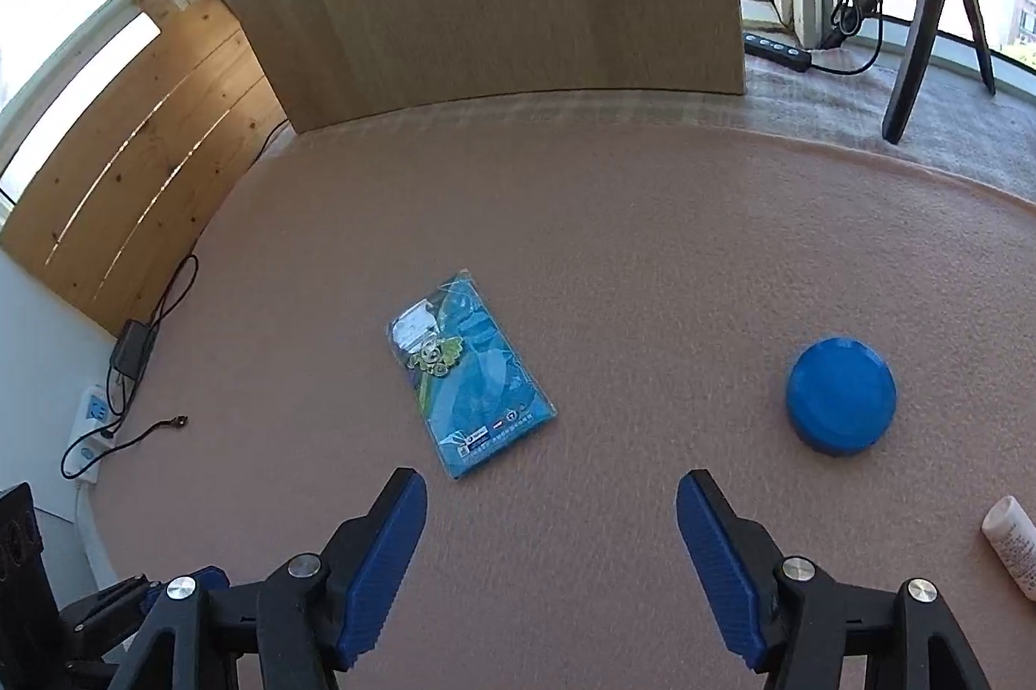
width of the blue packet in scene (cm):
5.7
